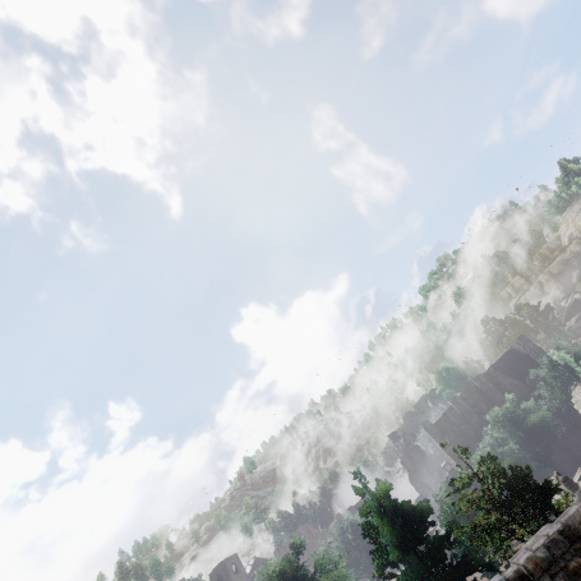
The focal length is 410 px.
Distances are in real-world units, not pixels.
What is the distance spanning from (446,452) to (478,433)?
481 cm

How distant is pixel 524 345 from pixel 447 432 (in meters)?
17.9

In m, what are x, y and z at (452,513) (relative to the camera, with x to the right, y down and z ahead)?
(12.70, 17.24, 34.52)

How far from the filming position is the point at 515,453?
45.0 m

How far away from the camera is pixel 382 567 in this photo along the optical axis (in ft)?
80.8

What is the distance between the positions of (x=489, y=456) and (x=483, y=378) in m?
43.2

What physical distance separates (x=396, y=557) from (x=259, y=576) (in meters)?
21.3

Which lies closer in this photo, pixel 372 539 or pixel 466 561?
pixel 466 561

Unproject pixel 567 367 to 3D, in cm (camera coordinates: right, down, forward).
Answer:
(3055, 808, 4696)

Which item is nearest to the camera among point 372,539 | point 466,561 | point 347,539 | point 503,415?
point 466,561

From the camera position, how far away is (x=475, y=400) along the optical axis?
185 feet

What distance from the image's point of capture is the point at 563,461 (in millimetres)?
51699

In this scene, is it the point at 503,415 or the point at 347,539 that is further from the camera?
the point at 347,539

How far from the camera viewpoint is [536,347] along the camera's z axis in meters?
60.8

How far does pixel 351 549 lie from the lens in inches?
2541

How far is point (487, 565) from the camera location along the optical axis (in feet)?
72.0

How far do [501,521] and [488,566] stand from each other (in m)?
7.91

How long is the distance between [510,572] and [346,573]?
33203 millimetres

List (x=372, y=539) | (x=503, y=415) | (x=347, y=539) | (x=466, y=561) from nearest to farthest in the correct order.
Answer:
(x=466, y=561) < (x=372, y=539) < (x=503, y=415) < (x=347, y=539)

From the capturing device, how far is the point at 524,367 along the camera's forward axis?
213 feet

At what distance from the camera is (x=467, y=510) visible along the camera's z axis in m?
16.4

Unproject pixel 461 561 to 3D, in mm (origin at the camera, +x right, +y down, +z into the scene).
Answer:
(8649, 13506, 22552)
